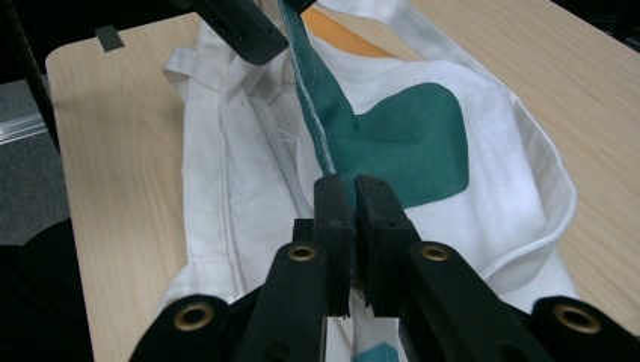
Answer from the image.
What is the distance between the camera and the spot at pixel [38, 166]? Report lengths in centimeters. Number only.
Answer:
98.9
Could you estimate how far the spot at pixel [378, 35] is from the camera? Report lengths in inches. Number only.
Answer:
15.2
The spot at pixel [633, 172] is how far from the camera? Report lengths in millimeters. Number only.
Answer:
287
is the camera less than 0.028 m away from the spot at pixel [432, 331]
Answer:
no
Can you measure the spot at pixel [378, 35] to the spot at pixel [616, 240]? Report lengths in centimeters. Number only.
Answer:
30.3
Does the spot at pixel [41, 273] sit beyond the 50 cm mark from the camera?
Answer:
no
